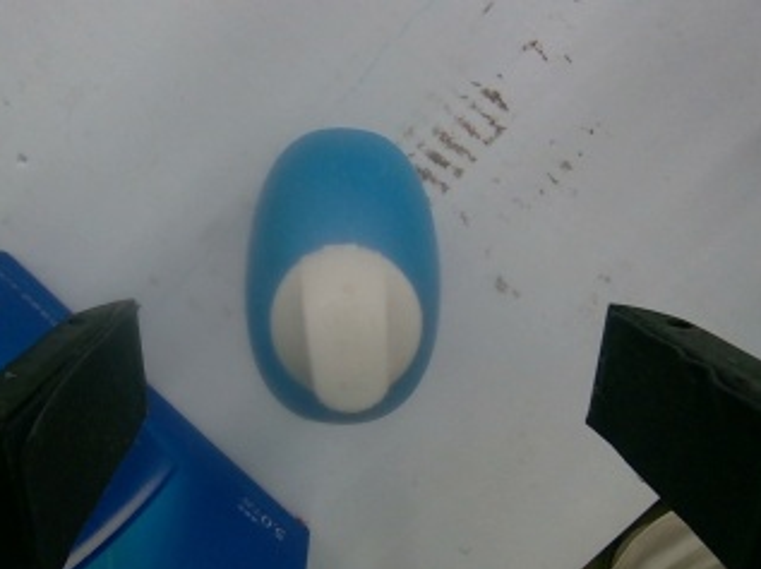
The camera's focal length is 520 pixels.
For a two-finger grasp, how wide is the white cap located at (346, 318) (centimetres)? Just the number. 3.2
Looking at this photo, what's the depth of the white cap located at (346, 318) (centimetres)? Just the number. 10.4
